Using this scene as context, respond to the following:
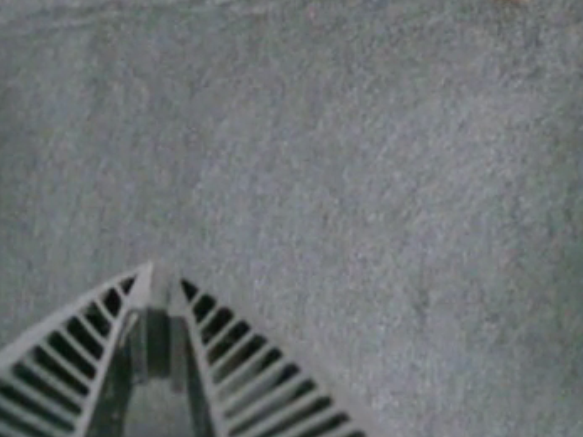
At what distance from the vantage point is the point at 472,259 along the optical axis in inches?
10.25

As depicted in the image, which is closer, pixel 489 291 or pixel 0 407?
pixel 0 407

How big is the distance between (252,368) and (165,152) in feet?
0.558

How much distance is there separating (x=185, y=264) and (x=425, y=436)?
9.8 centimetres

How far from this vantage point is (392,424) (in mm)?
262

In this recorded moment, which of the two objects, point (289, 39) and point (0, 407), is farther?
point (289, 39)

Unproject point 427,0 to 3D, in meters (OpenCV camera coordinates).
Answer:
(0.045, -0.073, 0.260)

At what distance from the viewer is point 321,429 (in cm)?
9.5

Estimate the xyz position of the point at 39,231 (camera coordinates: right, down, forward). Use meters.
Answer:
(-0.090, 0.005, 0.267)

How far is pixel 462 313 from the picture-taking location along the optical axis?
0.856ft

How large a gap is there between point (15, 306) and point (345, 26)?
6.00 inches

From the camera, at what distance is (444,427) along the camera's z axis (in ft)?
0.857

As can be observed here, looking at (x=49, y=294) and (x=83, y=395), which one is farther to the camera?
(x=49, y=294)

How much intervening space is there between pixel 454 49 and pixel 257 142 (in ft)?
0.237

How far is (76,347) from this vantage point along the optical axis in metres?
0.105

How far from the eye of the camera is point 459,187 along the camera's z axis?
260 mm

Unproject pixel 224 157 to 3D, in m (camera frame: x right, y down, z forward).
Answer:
(-0.023, -0.021, 0.264)

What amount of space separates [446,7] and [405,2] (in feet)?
0.044

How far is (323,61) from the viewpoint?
262 mm

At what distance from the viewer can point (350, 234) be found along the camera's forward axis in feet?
0.860

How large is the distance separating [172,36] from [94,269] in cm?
8.7
